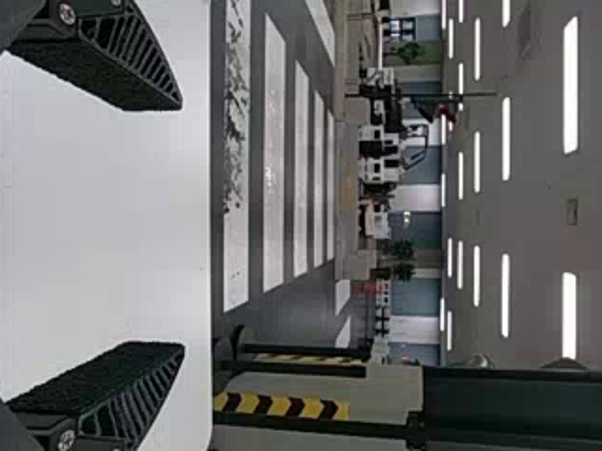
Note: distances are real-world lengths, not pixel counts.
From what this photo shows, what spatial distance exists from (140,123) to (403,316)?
40.371 feet

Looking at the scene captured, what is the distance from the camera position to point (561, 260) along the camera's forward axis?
3.933 meters

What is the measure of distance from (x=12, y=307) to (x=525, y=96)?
19.937ft

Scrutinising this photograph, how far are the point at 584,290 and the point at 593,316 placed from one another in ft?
0.898

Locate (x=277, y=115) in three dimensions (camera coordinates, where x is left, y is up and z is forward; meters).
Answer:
(0.202, 0.970, 3.626)

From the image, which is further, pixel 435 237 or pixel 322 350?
pixel 435 237

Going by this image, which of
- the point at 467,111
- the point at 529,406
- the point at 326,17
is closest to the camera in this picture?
the point at 529,406

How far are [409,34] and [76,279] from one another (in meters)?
12.329

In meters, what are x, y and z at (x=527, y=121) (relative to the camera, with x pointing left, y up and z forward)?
(-2.939, 1.356, 5.055)

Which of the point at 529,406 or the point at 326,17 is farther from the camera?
the point at 326,17

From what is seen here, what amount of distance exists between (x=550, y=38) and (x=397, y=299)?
8.947m

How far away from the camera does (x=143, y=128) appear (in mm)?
548

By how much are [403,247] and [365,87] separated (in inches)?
238.42

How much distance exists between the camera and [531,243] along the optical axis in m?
4.869

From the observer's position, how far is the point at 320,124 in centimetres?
549.1

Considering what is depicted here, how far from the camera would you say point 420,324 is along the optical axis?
38.958 feet

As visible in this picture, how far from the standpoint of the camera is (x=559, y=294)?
3.959 metres

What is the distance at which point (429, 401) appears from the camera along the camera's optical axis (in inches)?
58.99

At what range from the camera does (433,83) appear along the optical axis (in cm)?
1099.5

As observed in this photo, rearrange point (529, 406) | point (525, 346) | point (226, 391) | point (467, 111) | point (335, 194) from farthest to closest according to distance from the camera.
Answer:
point (467, 111) > point (335, 194) > point (525, 346) > point (226, 391) > point (529, 406)

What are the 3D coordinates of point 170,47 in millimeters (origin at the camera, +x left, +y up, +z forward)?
(188, 258, 605)

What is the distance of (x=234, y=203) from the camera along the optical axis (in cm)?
273.0

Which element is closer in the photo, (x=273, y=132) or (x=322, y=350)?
(x=322, y=350)
